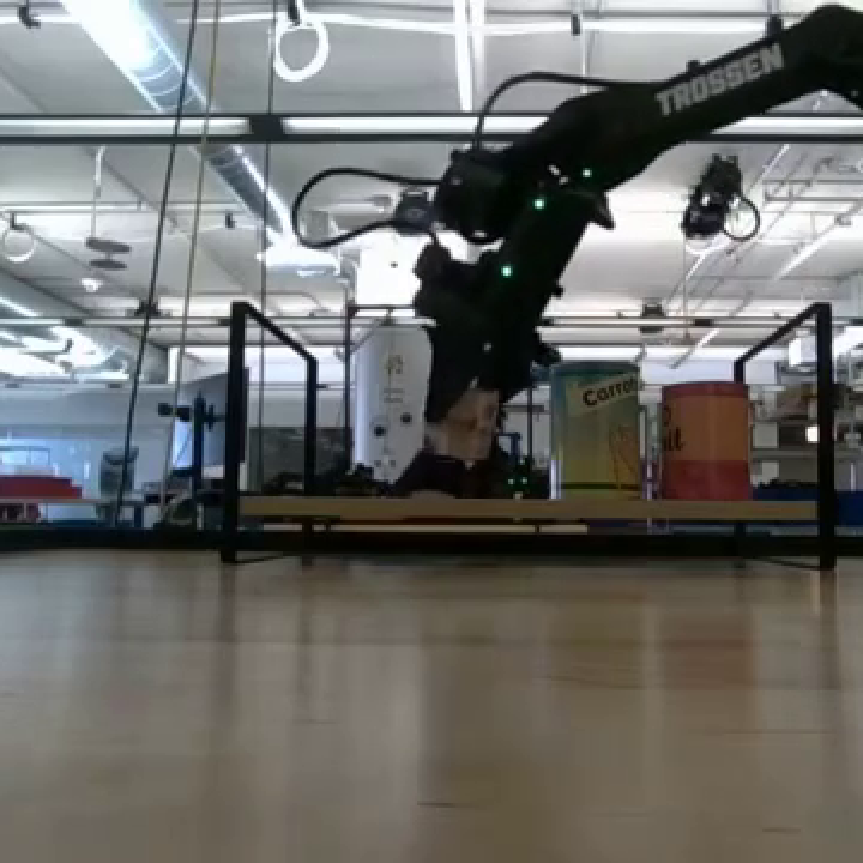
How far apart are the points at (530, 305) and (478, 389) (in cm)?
10.1
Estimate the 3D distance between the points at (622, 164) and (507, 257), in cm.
11.6
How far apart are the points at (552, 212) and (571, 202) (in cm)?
1.7
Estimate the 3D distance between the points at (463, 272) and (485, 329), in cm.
8.8
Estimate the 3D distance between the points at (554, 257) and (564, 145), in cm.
8.5
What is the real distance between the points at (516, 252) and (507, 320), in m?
0.05
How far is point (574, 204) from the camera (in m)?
0.61
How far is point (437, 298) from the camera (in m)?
0.57
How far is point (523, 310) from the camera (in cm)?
62.8
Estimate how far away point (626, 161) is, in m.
0.61
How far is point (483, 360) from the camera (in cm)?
60.5
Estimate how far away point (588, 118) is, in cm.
59.3
